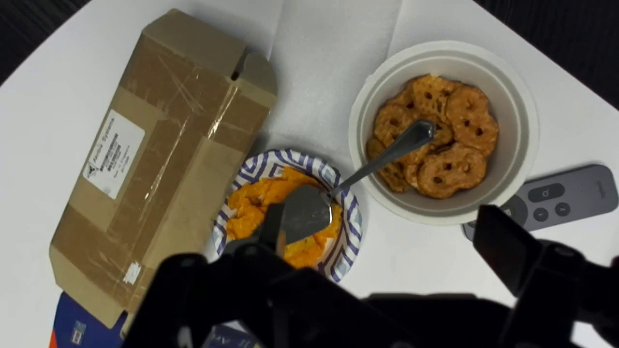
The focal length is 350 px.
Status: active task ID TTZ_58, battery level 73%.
Input: Looking at this photo, what's the depth of the cardboard box located at (x=160, y=160)?
Output: around 33.7 cm
Input: Determine whether the silver spatula located at (x=307, y=214) is positioned farther from the camera than point (x=505, y=252). (Y/N)
Output: Y
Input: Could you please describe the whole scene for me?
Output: A white table is seen from above, with a taped cardboard box on the left, a patterned plate of orange food in the middle and a white bowl of pretzel-like snacks to its right. A metal utensil reaches from the plate to the bowl, and a grey remote lies at the right. Dark gripper parts fill the bottom of the view.
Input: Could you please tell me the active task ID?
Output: The active task ID is TTZ_58.
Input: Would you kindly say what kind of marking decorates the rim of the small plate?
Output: Blue and white geometric stripes
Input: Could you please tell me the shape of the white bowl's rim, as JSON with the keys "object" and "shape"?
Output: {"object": "white bowl", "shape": "round"}
Input: I want to know how far point (x=450, y=84) is from the camera.
Output: around 32.6 cm
